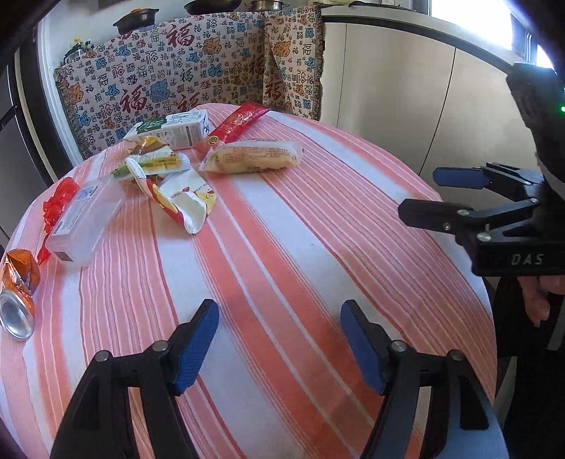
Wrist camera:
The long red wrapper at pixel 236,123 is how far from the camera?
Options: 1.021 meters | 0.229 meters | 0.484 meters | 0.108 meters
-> 0.229 meters
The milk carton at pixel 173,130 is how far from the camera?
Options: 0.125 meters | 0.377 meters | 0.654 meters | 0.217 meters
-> 0.217 meters
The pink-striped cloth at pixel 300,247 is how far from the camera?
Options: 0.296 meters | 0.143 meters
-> 0.143 meters
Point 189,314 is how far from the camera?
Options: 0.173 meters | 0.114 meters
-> 0.114 meters
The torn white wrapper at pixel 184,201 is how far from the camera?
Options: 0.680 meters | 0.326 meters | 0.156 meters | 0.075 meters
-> 0.156 meters
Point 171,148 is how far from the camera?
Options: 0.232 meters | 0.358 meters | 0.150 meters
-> 0.232 meters
